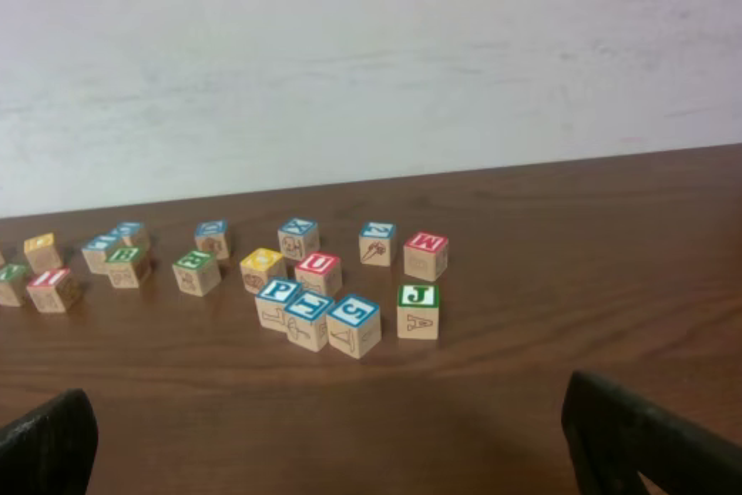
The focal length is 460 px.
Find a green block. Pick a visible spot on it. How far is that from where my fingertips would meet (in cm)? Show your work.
Where the fingertips would meet: at (316, 424), depth ≈ 9.5 cm
Green block: at (417, 297), depth ≈ 34.6 cm
Ahead = object depth - fingertip depth = 34.6 - 9.5 = 25.1 cm
Right of the fingertips ≈ 7.5 cm
Down from the fingertips ≈ -0.3 cm
Distance = √(ahead² + right² + down²) = √(25.1² + 7.5² + (-0.3)²) = 26.2 cm
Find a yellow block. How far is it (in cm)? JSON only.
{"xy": [262, 257], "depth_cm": 41.9}
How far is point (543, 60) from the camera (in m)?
0.540
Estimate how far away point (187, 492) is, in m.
0.265
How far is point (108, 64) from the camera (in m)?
0.546
